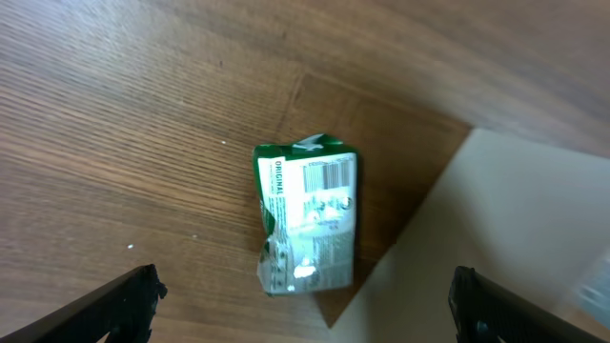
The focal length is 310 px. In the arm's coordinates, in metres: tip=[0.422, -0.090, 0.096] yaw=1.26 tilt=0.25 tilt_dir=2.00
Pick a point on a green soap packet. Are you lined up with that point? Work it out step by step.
Green soap packet: at (307, 227)
Going straight down, the gripper lands at: (278, 199)
Gap right in the image ≈ 0.015 m
Gap up in the image ≈ -0.018 m
Image right, in the arm's axes = (cos(yaw), sin(yaw)) = (cos(1.26), sin(1.26)) = (0.306, 0.952)
Image up, in the arm's axes = (-sin(yaw), cos(yaw)) = (-0.952, 0.306)
Move = gap right × image right + gap up × image up = 0.015 × (0.306, 0.952) + (-0.018) × (-0.952, 0.306) = (0.022, 0.009) m
New position = tip + move = (0.422, -0.090) + (0.022, 0.009) = (0.444, -0.081) m
Distance to move = √(0.022² + 0.009²) = 0.024 m
Lined up (within 0.02 m)? 0.024 ≥ 0.02, so no
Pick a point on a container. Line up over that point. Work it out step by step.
Container: at (519, 219)
Going straight down, the gripper lands at: (278, 199)
Gap right in the image ≈ 0.114 m
Gap up in the image ≈ -0.004 m
Image right, in the arm's axes = (cos(yaw), sin(yaw)) = (cos(1.26), sin(1.26)) = (0.306, 0.952)
Image up, in the arm's axes = (-sin(yaw), cos(yaw)) = (-0.952, 0.306)
Move = gap right × image right + gap up × image up = 0.114 × (0.306, 0.952) + (-0.004) × (-0.952, 0.306) = (0.039, 0.107) m
New position = tip + move = (0.422, -0.090) + (0.039, 0.107) = (0.461, 0.017) m
Distance to move = √(0.039² + 0.107²) = 0.114 m
Lined up before moving (within 0.02 m)? 0.114 ≥ 0.02, so no
